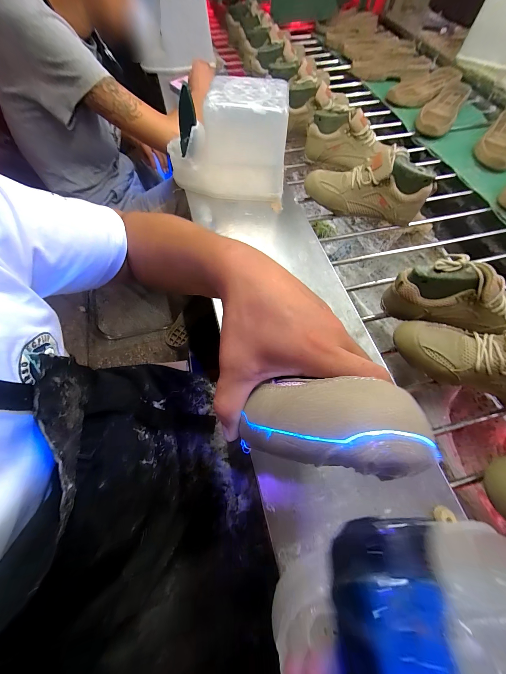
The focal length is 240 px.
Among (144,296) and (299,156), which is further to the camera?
(144,296)

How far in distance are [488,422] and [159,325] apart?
120.6cm

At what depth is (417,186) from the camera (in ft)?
1.650

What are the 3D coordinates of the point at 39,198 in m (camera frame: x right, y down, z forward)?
(-0.193, -0.125, 0.220)

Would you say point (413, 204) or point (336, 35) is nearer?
point (413, 204)

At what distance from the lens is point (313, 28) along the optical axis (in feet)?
3.622

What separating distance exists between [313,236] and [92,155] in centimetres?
66.7

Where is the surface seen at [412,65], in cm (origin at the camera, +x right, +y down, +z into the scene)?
(57.1, -97.3, 87.2)

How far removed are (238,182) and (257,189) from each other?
1.73 inches

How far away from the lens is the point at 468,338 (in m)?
0.376

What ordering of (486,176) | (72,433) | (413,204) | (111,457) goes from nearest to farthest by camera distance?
1. (72,433)
2. (111,457)
3. (413,204)
4. (486,176)

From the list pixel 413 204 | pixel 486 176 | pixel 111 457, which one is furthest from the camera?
pixel 486 176

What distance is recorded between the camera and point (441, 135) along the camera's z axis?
721 mm

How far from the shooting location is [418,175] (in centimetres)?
49.2

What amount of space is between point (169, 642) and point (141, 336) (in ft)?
3.443

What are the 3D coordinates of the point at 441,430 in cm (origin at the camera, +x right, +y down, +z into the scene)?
(29.2, 14.5, 37.8)

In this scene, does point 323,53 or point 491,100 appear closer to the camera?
point 491,100

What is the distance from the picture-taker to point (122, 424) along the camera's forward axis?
0.329 meters

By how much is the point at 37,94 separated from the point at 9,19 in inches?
4.34

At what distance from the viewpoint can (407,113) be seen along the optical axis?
2.543 ft

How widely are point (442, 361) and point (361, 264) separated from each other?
444mm

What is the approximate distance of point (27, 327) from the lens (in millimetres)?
203

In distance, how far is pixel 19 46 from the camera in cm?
49.2
